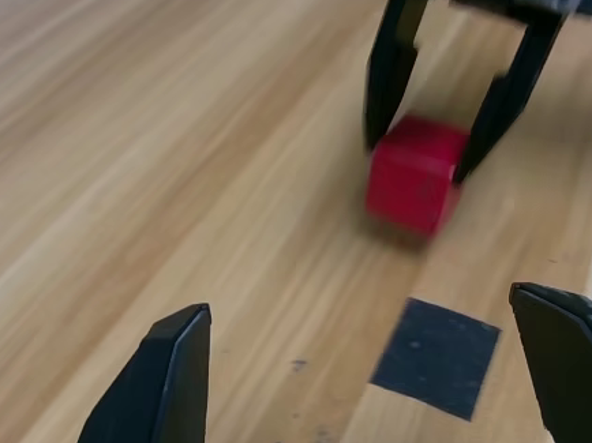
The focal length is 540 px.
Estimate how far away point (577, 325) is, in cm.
9.4
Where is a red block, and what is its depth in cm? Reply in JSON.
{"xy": [412, 191], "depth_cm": 26.2}
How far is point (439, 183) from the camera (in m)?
0.252
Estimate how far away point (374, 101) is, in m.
0.261
